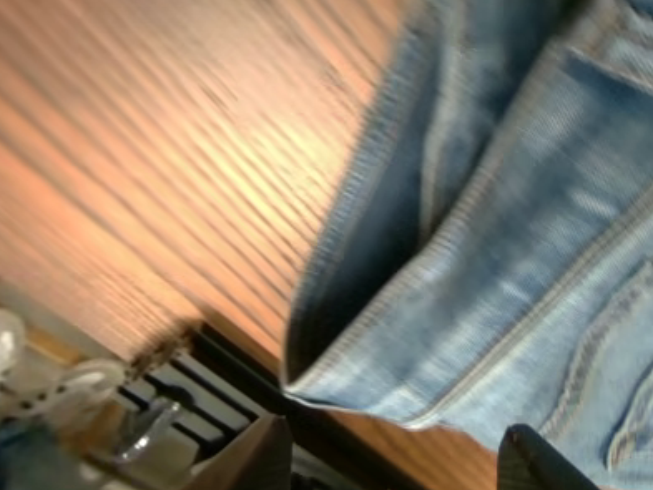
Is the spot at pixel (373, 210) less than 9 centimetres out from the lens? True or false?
false
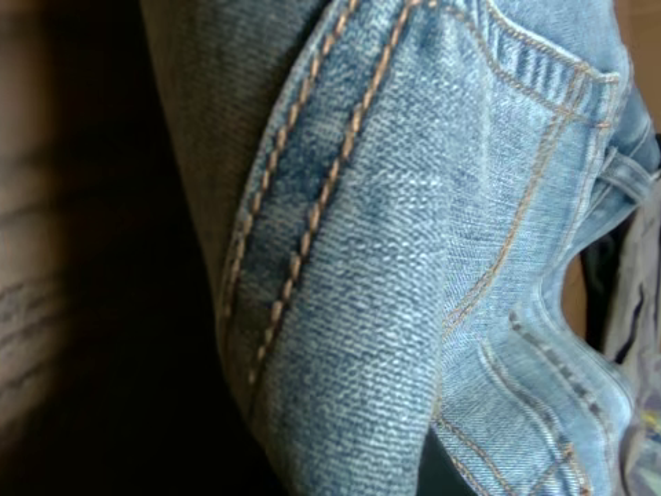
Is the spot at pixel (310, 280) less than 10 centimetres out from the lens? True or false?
true
